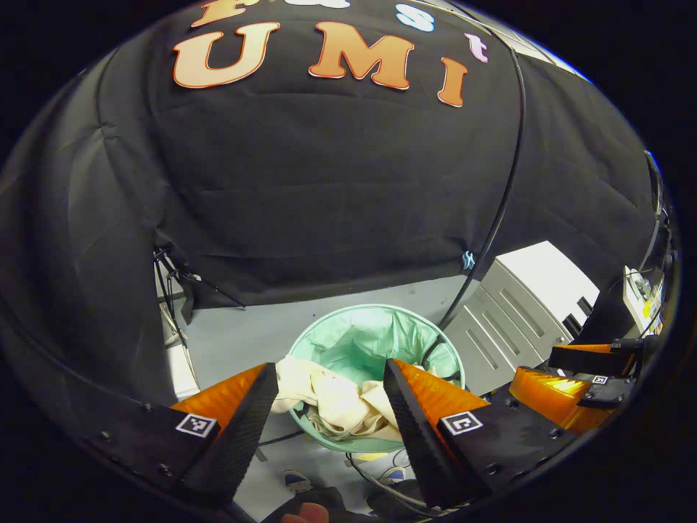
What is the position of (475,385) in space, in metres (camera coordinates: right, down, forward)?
(0.550, 0.582, 0.743)

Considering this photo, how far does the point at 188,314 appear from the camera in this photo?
2.737 ft

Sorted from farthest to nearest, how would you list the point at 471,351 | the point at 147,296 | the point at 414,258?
the point at 414,258 > the point at 471,351 > the point at 147,296

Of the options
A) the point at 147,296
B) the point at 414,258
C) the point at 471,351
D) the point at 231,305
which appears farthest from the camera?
the point at 414,258

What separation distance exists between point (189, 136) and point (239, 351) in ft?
2.946

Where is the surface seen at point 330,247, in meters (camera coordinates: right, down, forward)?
(-0.071, -0.065, 0.930)

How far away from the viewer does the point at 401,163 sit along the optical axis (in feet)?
2.394

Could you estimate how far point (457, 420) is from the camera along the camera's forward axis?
0.065m

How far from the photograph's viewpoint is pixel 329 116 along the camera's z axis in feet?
1.845

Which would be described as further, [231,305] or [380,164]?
[231,305]

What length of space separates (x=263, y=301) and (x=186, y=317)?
38.1 cm

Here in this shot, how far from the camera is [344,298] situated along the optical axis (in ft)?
3.755

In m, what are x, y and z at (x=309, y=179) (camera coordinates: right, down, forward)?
(-0.121, -0.302, 0.699)

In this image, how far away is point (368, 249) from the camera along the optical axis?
1003 millimetres

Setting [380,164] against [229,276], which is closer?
[380,164]

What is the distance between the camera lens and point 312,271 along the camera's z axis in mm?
996

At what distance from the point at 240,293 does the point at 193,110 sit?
839mm

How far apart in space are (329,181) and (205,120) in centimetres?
46.4

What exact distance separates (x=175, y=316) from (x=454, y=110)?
152.5 cm

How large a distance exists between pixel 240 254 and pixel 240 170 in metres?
0.367

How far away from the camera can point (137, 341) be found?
1.478ft

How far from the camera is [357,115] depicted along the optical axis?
0.572 meters

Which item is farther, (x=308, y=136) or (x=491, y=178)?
(x=491, y=178)
